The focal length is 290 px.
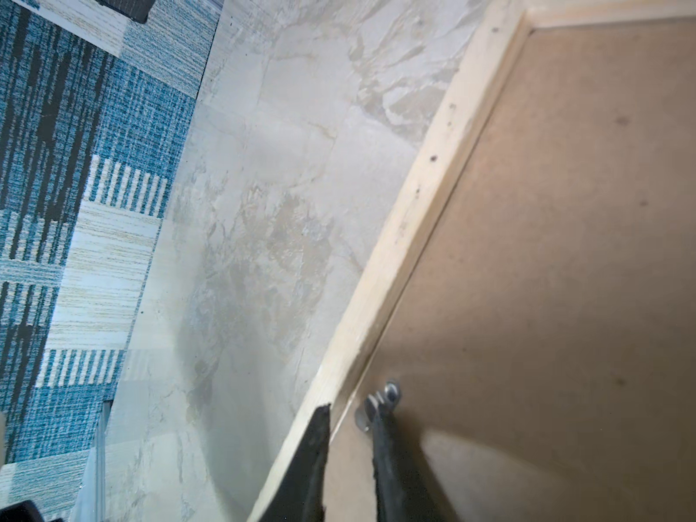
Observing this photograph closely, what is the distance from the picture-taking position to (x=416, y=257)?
112 mm

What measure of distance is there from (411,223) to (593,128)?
58 mm

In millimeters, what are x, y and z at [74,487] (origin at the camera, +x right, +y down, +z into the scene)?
(-559, 434, 609)

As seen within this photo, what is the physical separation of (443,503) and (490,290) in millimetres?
62

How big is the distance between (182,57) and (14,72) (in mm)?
212

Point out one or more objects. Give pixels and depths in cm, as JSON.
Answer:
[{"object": "backing board", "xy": [594, 271], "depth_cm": 7.3}, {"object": "shiny metal clip", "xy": [387, 390], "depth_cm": 11.0}]

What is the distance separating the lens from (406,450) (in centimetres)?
7.4

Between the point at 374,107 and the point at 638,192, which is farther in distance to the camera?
the point at 374,107

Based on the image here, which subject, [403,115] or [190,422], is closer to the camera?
[403,115]

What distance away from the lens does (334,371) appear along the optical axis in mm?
129

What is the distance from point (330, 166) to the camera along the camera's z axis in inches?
6.54

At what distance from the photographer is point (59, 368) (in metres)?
0.533

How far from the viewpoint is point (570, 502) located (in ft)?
0.227

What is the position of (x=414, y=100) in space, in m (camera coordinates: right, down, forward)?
(0.030, -0.066, 0.129)

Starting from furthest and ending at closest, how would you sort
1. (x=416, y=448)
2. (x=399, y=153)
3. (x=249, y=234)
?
(x=249, y=234) > (x=399, y=153) > (x=416, y=448)

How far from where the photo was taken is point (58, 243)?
476mm

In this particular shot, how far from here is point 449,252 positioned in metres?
0.102

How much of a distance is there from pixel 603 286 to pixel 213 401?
9.63 inches
